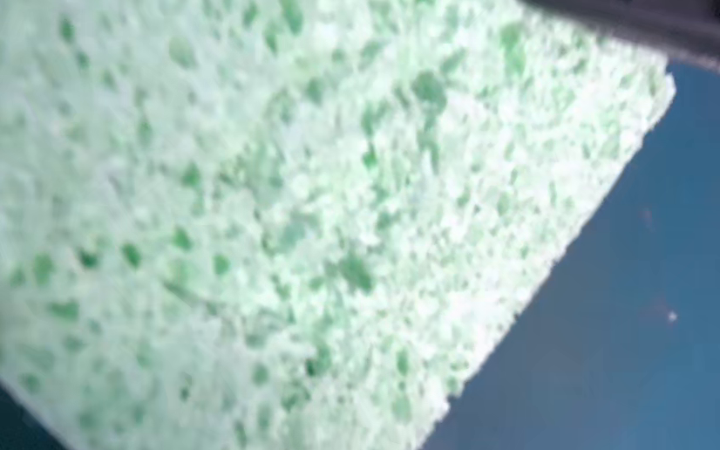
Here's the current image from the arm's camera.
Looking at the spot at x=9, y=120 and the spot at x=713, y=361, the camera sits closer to the spot at x=9, y=120.
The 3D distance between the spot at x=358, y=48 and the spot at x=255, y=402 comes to 0.046 m.
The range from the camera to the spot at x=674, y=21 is 0.084 m.
